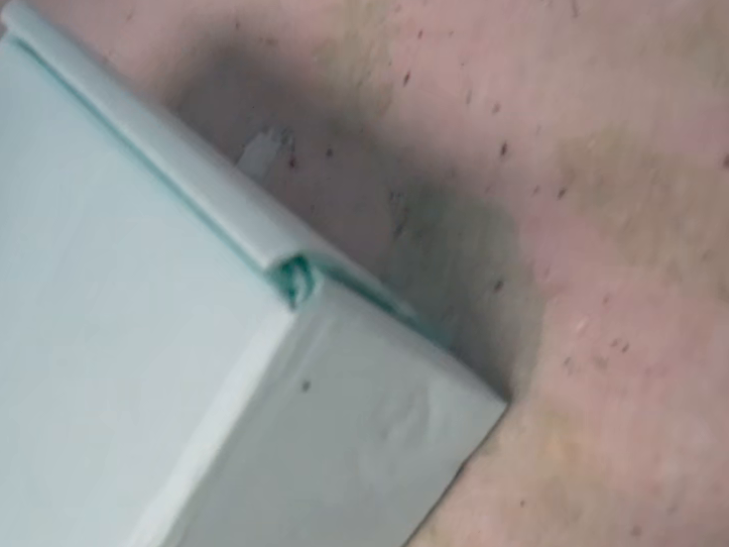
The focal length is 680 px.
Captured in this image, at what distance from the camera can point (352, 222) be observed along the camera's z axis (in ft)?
0.47

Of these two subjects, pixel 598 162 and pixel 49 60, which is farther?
pixel 49 60

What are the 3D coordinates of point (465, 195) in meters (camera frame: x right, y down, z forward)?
(0.019, -0.012, 0.129)

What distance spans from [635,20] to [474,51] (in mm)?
30

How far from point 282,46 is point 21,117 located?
58 mm

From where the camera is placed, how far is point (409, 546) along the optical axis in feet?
0.37

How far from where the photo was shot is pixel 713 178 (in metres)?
0.10

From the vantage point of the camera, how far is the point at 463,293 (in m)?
0.12

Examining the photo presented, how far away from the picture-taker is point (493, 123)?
13.1 cm

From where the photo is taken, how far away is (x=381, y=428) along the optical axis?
10.0 centimetres

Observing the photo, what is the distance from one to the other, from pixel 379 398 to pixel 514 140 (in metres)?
0.05

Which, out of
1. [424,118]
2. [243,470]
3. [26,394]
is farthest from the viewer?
[424,118]

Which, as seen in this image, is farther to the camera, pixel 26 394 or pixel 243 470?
pixel 26 394

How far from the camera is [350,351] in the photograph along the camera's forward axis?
9.2 cm

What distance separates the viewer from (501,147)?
128 millimetres

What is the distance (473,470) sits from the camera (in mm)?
111

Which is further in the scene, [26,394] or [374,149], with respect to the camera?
[374,149]

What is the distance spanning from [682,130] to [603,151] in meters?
0.01

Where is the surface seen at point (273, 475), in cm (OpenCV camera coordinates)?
(-1.2, 2.7, 9.3)

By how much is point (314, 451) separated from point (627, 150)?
68 millimetres

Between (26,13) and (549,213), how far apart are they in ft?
0.35

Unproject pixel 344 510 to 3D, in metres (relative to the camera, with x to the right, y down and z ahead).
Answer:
(-0.003, 0.035, 0.103)

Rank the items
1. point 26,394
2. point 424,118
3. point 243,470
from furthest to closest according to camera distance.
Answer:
point 424,118 > point 26,394 > point 243,470
